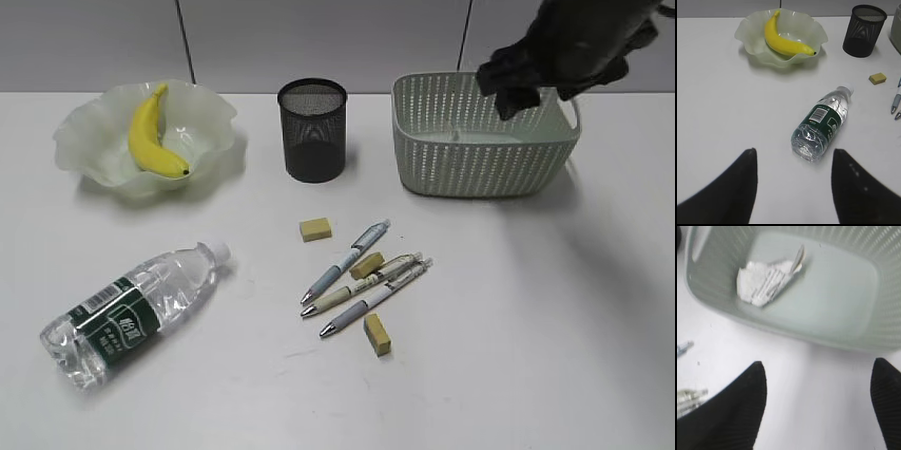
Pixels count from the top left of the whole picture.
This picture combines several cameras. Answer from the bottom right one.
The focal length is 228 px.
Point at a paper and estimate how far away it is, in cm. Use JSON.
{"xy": [767, 277], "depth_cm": 26.7}
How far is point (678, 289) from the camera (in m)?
0.259
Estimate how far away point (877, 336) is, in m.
0.262
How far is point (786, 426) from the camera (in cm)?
26.9
